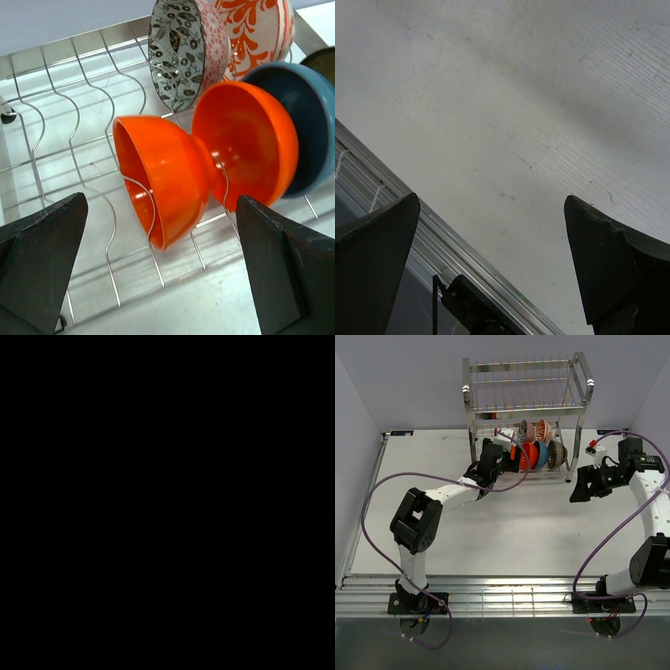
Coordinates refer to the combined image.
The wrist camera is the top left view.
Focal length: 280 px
Prompt: When you look at this picture and think about how far things are from the camera, which would you say is nearer, the red-and-white patterned bowl at pixel column 259, row 28 or the blue bowl at pixel column 318, row 133?
[a] the blue bowl
[b] the red-and-white patterned bowl
Response: [a] the blue bowl

Prompt: how far between the red-and-white patterned bowl at pixel column 259, row 28 and the blue bowl at pixel column 318, row 133
[a] 18.2 cm
[b] 9.2 cm
Response: [a] 18.2 cm

Prompt: what is distance between the spot at column 57, row 100 and the spot at column 220, row 86
[a] 11.0 cm
[b] 23.6 cm
[c] 50.6 cm
[d] 5.1 cm
Response: [b] 23.6 cm

Prompt: Can you tell if the spot at column 333, row 89 is closer to the camera than the spot at column 171, row 297?
[a] No
[b] Yes
Response: [b] Yes

Prompt: camera to the spot at column 237, row 78 distance pls
[a] 59.1 cm
[b] 106.9 cm
[c] 18.0 cm
[d] 32.6 cm
Response: [d] 32.6 cm

Prompt: So how far away from us is the spot at column 269, row 200 in this picture?
[a] 19.9 cm
[b] 13.7 cm
Response: [a] 19.9 cm

Prompt: Let me know the depth of the spot at column 69, row 245.
[a] 24.7 cm
[b] 12.7 cm
Response: [b] 12.7 cm

Prompt: Which of these two is further from the camera: the spot at column 57, row 100, the spot at column 220, row 86?
[a] the spot at column 220, row 86
[b] the spot at column 57, row 100
Response: [b] the spot at column 57, row 100

